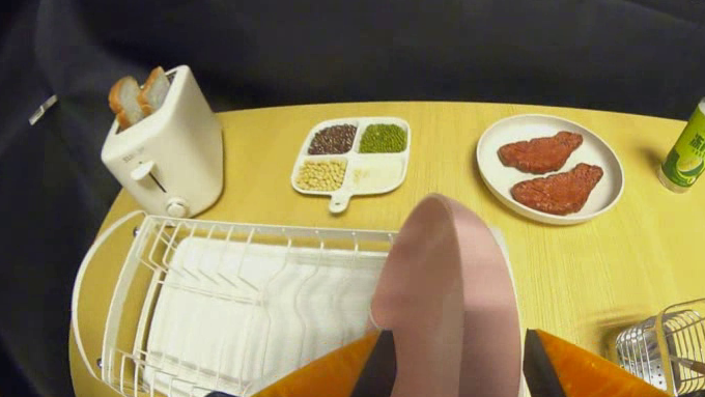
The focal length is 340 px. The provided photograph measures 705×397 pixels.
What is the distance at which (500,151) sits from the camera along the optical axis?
41.6cm

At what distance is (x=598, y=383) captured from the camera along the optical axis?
0.234 feet

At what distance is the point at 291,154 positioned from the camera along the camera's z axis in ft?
1.670

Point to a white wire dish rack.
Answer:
(209, 310)

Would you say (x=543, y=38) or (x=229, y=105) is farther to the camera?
(x=229, y=105)

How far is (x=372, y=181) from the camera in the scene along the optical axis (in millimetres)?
425

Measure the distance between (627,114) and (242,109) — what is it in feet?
2.497

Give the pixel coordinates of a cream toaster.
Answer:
(168, 149)

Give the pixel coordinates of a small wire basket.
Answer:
(677, 347)

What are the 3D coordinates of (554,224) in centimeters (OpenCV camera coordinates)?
(22.7, 3.5, 33.7)

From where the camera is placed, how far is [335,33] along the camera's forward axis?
0.528 metres

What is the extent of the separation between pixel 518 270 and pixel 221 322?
13.01 inches

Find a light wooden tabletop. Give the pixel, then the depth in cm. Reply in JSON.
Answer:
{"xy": [677, 260], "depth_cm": 25.7}

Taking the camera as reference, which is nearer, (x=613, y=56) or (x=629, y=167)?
(x=629, y=167)

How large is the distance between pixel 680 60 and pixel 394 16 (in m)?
0.612

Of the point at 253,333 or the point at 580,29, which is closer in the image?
the point at 253,333

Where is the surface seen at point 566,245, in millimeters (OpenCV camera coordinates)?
(231, 61, 316)

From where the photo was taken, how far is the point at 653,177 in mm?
341

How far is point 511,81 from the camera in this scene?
0.549 m

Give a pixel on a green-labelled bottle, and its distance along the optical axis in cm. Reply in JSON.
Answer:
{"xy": [702, 135], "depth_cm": 24.2}

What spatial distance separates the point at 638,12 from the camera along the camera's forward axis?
0.362 m

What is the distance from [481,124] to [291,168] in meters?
0.291
